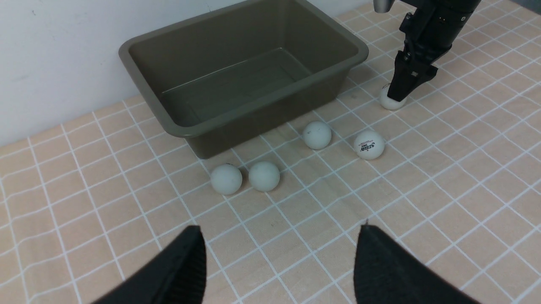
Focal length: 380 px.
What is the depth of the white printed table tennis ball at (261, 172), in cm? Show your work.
True size: about 3.9 cm
Endpoints: (255, 163), (273, 189)
Size in pixels = sqrt((273 - 255)^2 + (189 - 163)^2) = 32 px
Distance = focal length * true size / size in pixels = 380 * 3.9 / 32 = 46.3 cm
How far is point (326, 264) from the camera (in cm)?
42.9
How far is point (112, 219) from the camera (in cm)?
47.2
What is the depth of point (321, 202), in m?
0.481
